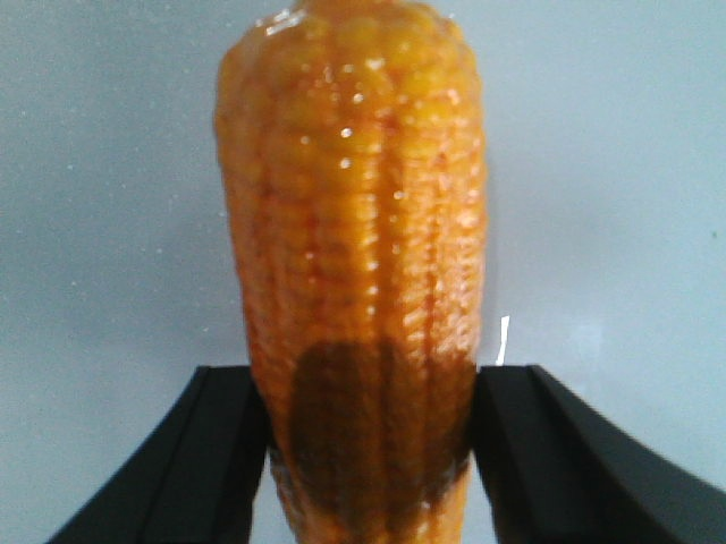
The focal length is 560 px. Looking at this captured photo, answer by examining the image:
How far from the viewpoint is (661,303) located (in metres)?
0.135

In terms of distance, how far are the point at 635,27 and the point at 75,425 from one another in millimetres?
160

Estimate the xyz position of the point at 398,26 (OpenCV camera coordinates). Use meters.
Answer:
(0.006, -0.033, 0.080)

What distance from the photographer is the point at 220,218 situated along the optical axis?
0.421 feet

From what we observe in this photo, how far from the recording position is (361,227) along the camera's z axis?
8.2cm

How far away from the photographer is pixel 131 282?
132 millimetres

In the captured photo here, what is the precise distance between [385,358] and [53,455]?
4.04 inches

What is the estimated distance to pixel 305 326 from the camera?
0.090 metres

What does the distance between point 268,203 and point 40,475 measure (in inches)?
4.34

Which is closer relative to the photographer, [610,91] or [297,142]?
[297,142]

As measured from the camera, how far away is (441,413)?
98 millimetres

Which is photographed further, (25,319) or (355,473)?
(25,319)

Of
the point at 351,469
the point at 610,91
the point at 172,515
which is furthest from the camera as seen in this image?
the point at 610,91

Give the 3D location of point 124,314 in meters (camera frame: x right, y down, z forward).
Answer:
(-0.056, 0.013, 0.134)

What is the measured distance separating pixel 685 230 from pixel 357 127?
0.093 metres

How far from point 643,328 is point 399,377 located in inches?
3.02

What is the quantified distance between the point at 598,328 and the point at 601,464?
0.063m

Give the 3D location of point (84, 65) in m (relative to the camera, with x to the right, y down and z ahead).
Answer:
(-0.059, -0.041, 0.120)

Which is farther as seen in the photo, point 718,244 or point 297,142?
point 718,244

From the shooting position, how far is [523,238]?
13.1cm

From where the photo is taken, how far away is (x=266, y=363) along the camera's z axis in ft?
0.322

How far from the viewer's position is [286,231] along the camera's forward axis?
0.278 feet

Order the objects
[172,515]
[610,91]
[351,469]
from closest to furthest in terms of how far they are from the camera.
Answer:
[172,515] → [351,469] → [610,91]
